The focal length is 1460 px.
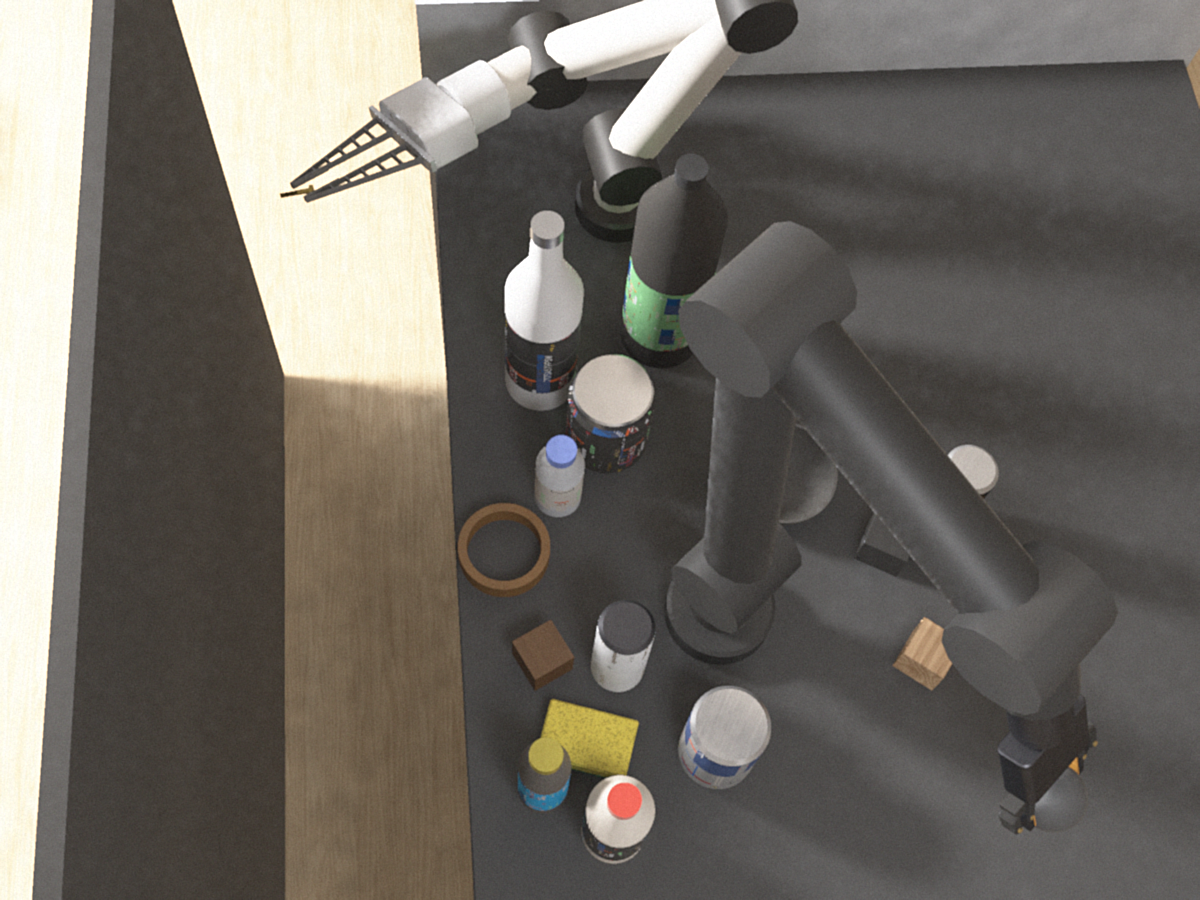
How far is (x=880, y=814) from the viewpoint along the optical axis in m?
1.410

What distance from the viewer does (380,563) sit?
227.7 centimetres

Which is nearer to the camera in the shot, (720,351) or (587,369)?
(720,351)

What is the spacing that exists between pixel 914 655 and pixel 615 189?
581 millimetres

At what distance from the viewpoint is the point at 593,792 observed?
4.256 feet

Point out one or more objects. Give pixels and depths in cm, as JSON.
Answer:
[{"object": "cube", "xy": [924, 655], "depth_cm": 143.2}, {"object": "block", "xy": [542, 655], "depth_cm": 141.3}]

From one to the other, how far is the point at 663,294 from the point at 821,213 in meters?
0.330

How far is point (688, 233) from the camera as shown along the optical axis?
1.375 metres

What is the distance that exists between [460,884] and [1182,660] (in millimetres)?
1069

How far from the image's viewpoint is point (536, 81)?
1.563 meters

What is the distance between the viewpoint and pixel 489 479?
153.3 cm

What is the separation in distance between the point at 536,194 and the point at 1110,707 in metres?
0.836

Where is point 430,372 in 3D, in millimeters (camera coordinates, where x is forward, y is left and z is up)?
(2422, 281, 129)

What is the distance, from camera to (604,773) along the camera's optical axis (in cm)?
139.0

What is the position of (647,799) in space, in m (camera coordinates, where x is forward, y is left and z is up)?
(1.290, -0.042, -0.309)

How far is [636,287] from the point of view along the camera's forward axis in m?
1.483

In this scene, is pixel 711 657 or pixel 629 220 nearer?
pixel 711 657
